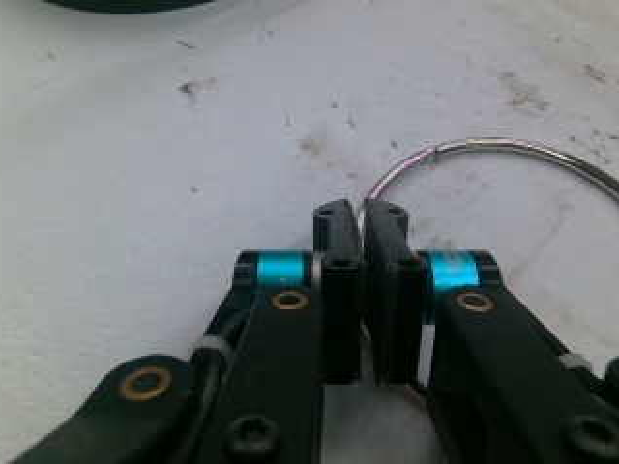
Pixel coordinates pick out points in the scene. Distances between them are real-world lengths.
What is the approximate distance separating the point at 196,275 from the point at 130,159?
0.159ft

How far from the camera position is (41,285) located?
4.48 inches

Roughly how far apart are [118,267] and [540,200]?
12.2cm

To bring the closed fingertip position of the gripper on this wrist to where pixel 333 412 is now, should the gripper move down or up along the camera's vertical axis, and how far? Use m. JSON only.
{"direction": "down", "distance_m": 0.034}

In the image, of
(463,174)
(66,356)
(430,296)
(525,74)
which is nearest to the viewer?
(430,296)

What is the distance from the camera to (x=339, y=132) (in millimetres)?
138

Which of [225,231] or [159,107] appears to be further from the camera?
[159,107]

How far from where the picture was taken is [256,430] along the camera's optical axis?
47 millimetres

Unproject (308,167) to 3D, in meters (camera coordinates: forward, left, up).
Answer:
(0.131, 0.000, 0.020)

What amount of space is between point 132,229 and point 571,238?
12.5cm

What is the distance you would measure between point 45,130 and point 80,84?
0.076ft

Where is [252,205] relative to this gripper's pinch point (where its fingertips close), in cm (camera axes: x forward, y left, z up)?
(1.1, 2.9, 1.5)

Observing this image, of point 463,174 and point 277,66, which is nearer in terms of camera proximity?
point 463,174

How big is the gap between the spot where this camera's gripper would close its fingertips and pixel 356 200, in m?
0.020

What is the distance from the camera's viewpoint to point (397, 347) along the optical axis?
7.8cm

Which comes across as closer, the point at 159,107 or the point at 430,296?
the point at 430,296

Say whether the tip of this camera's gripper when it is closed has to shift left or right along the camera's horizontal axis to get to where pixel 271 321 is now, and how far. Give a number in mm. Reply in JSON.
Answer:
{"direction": "left", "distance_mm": 18}

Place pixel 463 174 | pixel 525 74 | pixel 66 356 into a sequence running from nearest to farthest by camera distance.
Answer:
pixel 66 356, pixel 463 174, pixel 525 74

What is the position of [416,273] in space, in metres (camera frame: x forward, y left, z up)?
(0.074, -0.019, -0.007)

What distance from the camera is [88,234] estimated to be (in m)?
0.121

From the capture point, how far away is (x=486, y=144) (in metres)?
0.133

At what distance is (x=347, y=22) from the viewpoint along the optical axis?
0.167 meters

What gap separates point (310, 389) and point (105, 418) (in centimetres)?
2.5

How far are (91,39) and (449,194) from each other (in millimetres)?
148

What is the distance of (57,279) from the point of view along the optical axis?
0.114 m

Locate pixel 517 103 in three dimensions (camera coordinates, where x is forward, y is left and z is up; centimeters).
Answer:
(14.2, -7.2, 4.4)

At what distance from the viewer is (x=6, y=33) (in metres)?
0.169
